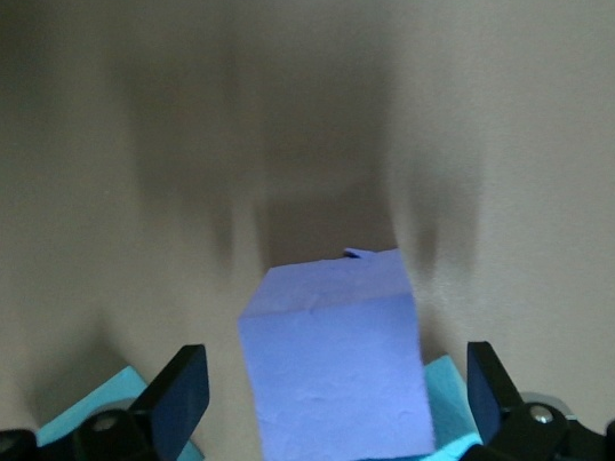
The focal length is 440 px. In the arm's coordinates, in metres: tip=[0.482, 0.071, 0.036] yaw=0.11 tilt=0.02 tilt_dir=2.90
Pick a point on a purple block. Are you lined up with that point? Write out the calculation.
Purple block: pixel (327, 328)
Going straight down, the gripper lands at: (338, 349)
Error right in the image ≈ -0.003 m
Error up in the image ≈ 0.013 m
Image right, in the arm's axes = (cos(yaw), sin(yaw)) = (cos(0.11), sin(0.11)) = (0.994, 0.110)
Image up, in the arm's axes = (-sin(yaw), cos(yaw)) = (-0.110, 0.994)
Move = error right × image right + error up × image up = -0.003 × (0.994, 0.110) + 0.013 × (-0.110, 0.994) = (-0.004, 0.013) m
New position = tip + move = (0.482, 0.071) + (-0.004, 0.013) = (0.478, 0.084) m
Distance to move = √((-0.004)² + 0.013²) = 0.014 m
Lined up (within 0.02 m)? 0.014 < 0.02, so yes
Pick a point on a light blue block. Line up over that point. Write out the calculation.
Light blue block: pixel (127, 383)
Going straight down, the gripper lands at: (338, 349)
Error right in the image ≈ -0.099 m
Error up in the image ≈ -0.032 m
Image right, in the arm's axes = (cos(yaw), sin(yaw)) = (cos(0.11), sin(0.11)) = (0.994, 0.110)
Image up, in the arm's axes = (-sin(yaw), cos(yaw)) = (-0.110, 0.994)
Move = error right × image right + error up × image up = -0.099 × (0.994, 0.110) + (-0.032) × (-0.110, 0.994) = (-0.095, -0.043) m
New position = tip + move = (0.482, 0.071) + (-0.095, -0.043) = (0.387, 0.028) m
Distance to move = √((-0.095)² + (-0.043)²) = 0.104 m
Already lined up (within 0.02 m)? 0.104 ≥ 0.02, so no
